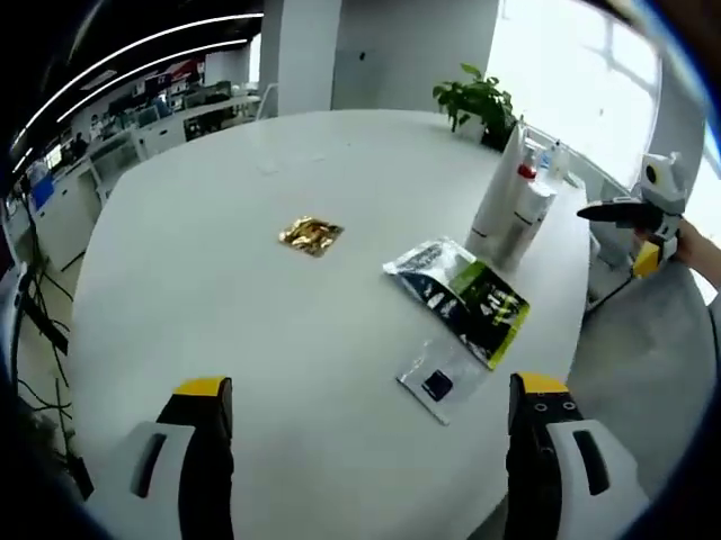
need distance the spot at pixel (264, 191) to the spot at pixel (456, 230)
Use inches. around 12.7 in
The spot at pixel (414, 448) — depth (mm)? around 142 mm
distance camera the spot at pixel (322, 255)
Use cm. around 27.4 cm
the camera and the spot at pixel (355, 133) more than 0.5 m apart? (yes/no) yes
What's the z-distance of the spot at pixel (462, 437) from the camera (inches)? around 5.8 in
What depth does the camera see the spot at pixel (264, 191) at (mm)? around 368 mm
